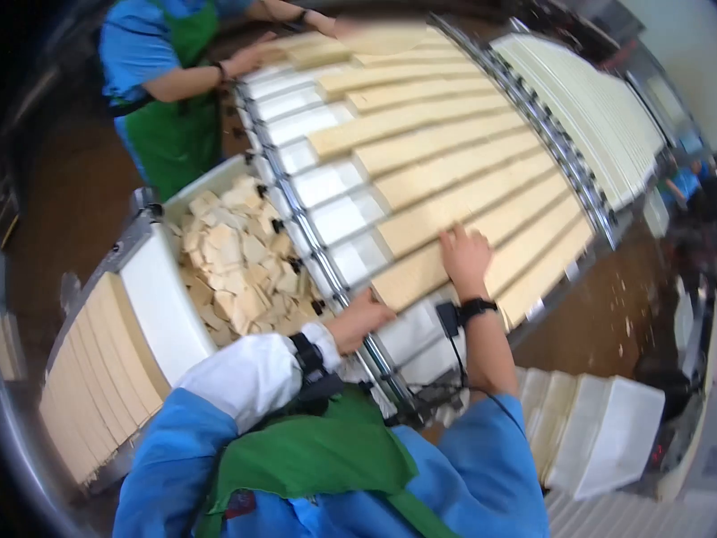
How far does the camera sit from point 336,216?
0.597m

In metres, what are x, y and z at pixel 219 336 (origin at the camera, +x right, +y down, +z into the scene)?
(-0.388, 0.178, 0.677)

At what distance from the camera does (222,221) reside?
719 mm

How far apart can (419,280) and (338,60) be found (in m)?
0.693

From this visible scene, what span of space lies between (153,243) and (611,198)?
1.720 m

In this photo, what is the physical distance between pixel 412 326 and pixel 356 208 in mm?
284

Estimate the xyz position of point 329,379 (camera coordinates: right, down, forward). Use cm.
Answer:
(-4.6, 16.3, 38.5)

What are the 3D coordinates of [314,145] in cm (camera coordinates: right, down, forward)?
(-10.8, -28.7, 59.4)

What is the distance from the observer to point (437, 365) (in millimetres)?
559

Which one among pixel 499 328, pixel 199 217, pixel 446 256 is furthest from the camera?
pixel 199 217

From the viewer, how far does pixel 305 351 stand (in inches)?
14.26

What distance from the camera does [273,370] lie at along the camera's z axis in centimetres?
31.6

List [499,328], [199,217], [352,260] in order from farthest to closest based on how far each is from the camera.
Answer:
[199,217] → [352,260] → [499,328]

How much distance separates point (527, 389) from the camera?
0.839m

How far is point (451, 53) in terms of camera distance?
77.3cm

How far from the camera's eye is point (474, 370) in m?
0.393

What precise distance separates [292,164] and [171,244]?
17.82 inches

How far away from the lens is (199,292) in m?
0.683

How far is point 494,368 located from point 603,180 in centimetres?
121.0

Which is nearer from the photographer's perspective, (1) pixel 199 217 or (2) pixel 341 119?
(2) pixel 341 119

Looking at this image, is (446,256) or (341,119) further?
(341,119)

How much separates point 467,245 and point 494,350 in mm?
207
